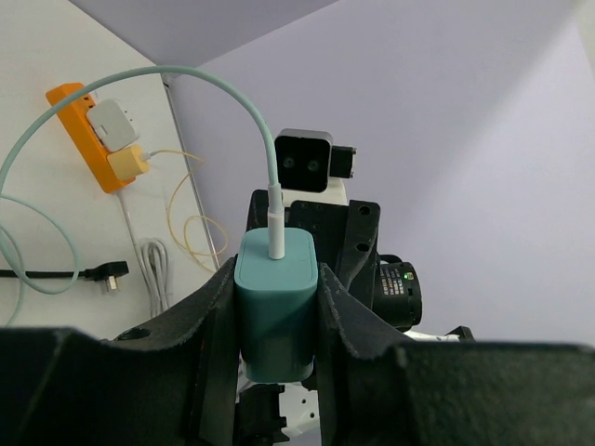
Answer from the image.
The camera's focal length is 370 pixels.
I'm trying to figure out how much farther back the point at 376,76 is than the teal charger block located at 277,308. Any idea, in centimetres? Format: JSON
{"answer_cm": 71.1}
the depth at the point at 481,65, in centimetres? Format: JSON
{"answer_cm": 75.7}
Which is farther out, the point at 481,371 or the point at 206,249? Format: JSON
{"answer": "point at 206,249"}
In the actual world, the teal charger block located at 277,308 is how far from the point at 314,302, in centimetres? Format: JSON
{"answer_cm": 1.6}
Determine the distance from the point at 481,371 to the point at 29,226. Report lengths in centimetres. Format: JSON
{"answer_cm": 49.7}
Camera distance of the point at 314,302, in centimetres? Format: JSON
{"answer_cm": 10.7}
